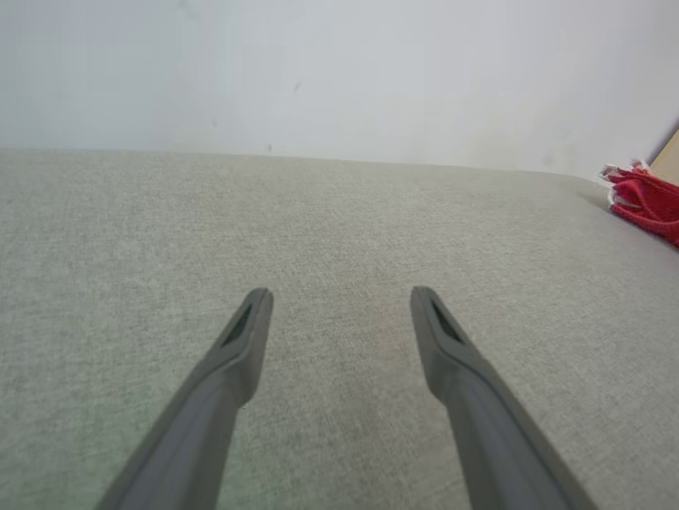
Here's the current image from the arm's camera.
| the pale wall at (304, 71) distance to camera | 51.4 centimeters |
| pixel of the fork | no fork in view |
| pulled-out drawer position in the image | no pulled-out drawer in this image |
